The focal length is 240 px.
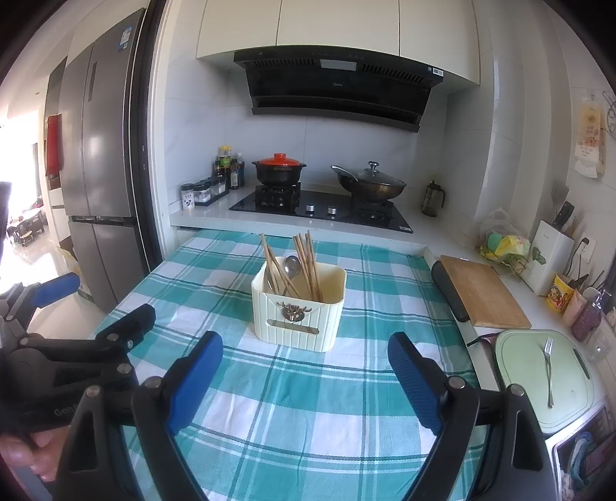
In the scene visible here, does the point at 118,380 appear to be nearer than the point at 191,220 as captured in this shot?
Yes

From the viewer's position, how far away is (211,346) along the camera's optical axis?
0.112 metres

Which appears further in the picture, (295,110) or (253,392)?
(295,110)

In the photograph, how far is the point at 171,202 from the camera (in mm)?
873

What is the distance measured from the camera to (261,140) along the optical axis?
1.212m

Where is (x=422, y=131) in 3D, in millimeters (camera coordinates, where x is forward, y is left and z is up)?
(1046, -658, 753)

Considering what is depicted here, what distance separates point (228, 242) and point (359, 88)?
0.926 m

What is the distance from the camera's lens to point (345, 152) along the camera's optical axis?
1.189 meters

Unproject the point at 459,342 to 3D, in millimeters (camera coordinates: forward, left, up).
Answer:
(455, -368, -179)

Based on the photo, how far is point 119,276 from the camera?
105.0cm

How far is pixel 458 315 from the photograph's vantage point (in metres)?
0.487

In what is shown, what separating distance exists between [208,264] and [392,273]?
22.32 inches

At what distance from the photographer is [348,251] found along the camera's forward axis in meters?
0.801

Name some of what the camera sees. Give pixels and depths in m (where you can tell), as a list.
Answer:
- knife block (549,258)
- cream ribbed utensil holder (298,312): 0.393 m
- metal fork (549,370)
- teal checked tablecloth (308,401): 0.347 m
- metal spoon (292,266): 0.486 m
- pale green board (535,389)

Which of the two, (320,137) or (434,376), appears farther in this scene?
(320,137)

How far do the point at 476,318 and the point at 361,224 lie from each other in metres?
0.567

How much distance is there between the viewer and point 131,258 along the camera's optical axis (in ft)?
3.156

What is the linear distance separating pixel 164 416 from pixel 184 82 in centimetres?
114.8
